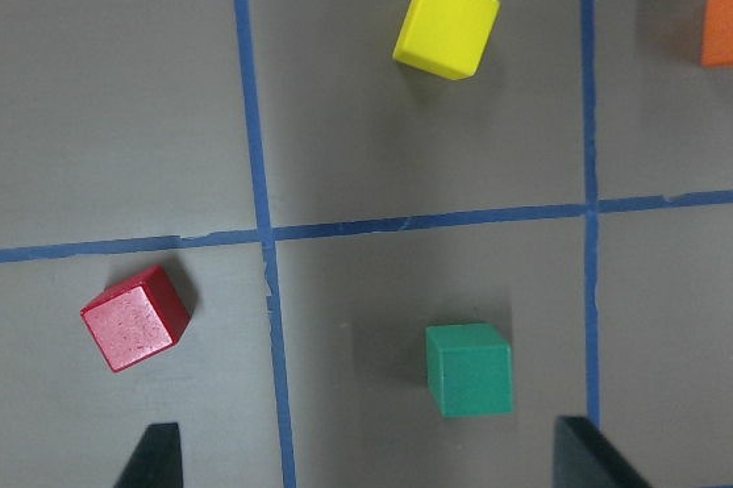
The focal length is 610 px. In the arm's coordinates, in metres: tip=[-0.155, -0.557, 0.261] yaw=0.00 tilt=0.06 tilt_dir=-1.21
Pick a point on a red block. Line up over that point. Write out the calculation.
Red block: pixel (137, 317)
Where the gripper would land: (325, 235)
Gap right in the image ≈ -0.119 m
Gap up in the image ≈ -0.040 m
Image right, in the arm's axes = (cos(yaw), sin(yaw)) = (cos(0.00), sin(0.00)) = (1.000, 0.000)
Image up, in the arm's axes = (-sin(yaw), cos(yaw)) = (0.000, 1.000)
Move = gap right × image right + gap up × image up = -0.119 × (1.000, 0.000) + (-0.040) × (0.000, 1.000) = (-0.119, -0.040) m
Target = tip + move = (-0.155, -0.557) + (-0.119, -0.040) = (-0.274, -0.597) m
Distance to move = √((-0.119)² + (-0.040)²) = 0.126 m
Lined up before moving (within 0.02 m)? 0.126 ≥ 0.02, so no
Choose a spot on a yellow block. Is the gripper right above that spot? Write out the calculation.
Yellow block: pixel (448, 24)
Where the gripper would land: (325, 235)
Gap right in the image ≈ 0.070 m
Gap up in the image ≈ 0.134 m
Image right, in the arm's axes = (cos(yaw), sin(yaw)) = (cos(0.00), sin(0.00)) = (1.000, 0.000)
Image up, in the arm's axes = (-sin(yaw), cos(yaw)) = (0.000, 1.000)
Move = gap right × image right + gap up × image up = 0.070 × (1.000, 0.000) + 0.134 × (0.000, 1.000) = (0.070, 0.134) m
Target = tip + move = (-0.155, -0.557) + (0.070, 0.134) = (-0.085, -0.423) m
Distance to move = √(0.070² + 0.134²) = 0.151 m
Lined up (within 0.02 m)? 0.151 ≥ 0.02, so no
